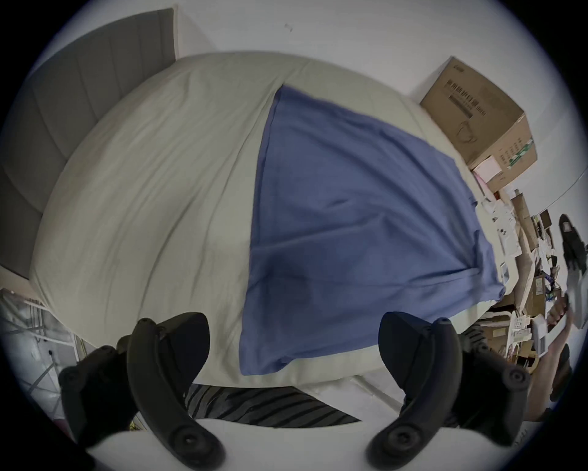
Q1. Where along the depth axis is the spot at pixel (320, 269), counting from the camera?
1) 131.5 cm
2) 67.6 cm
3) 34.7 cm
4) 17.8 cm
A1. 4

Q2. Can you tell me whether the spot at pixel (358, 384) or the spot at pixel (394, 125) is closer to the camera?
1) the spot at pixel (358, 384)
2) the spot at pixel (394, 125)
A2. 1

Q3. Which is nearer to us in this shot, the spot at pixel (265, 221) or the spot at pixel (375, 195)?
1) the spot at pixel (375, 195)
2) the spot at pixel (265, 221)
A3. 2

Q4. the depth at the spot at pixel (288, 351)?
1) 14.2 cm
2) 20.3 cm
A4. 1

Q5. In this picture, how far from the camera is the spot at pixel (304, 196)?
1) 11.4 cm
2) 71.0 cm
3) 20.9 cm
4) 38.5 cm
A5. 3

